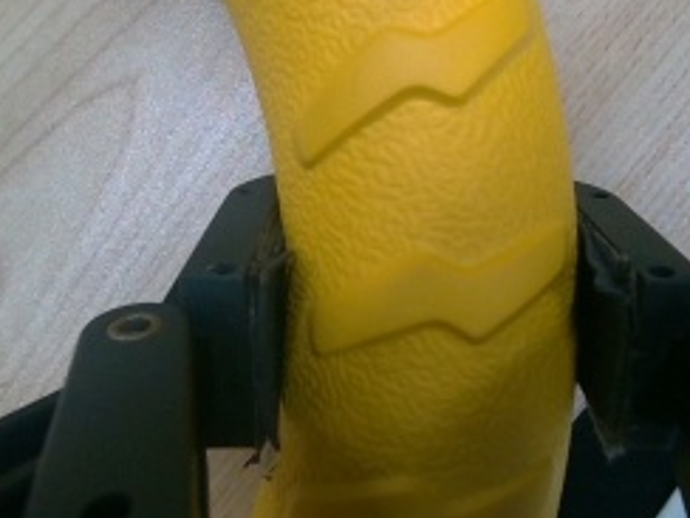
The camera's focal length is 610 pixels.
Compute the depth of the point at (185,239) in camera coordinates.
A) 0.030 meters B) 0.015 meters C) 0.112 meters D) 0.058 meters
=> C
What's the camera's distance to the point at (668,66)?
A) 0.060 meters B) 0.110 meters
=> B
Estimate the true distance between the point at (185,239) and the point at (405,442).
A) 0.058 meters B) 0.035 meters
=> A
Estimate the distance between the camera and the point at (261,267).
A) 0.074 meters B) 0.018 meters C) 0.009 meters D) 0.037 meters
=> A
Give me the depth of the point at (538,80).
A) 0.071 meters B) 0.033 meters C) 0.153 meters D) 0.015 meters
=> A
